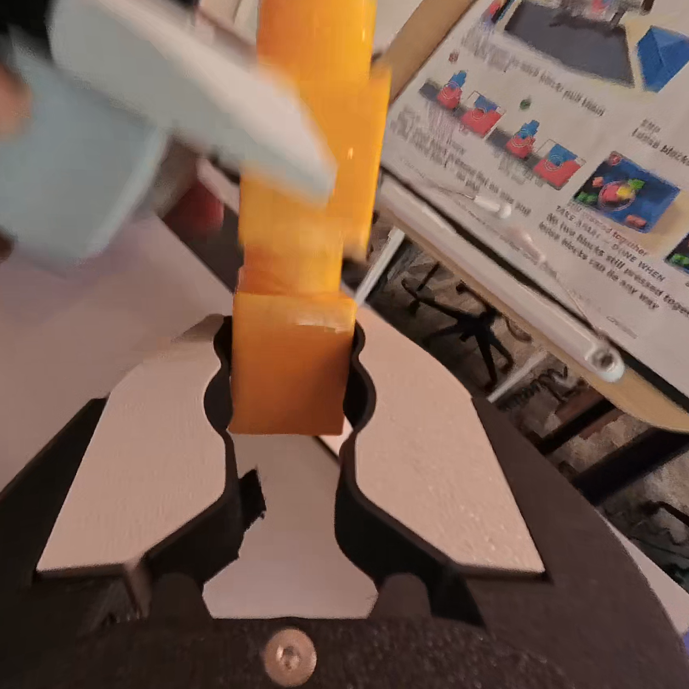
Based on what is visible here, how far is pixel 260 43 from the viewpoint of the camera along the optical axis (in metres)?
0.095

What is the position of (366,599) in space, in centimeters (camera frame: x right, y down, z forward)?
(1.0, 15.3, 26.7)

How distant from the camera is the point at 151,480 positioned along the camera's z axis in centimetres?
7.1

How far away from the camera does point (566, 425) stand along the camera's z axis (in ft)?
6.239

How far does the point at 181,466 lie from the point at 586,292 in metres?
0.292

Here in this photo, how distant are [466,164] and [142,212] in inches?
10.01

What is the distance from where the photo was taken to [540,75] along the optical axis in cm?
31.7

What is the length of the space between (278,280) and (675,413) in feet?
0.920

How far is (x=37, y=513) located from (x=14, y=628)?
0.057 feet

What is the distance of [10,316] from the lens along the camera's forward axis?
26.5cm

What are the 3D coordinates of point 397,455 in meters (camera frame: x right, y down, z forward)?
(0.009, 0.020, 0.082)

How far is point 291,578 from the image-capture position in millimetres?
249

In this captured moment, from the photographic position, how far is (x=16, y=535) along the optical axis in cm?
6.0

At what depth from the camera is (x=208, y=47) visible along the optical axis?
75 millimetres

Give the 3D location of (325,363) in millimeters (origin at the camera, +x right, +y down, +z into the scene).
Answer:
(-6, 5, 114)

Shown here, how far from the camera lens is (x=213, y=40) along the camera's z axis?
0.252ft
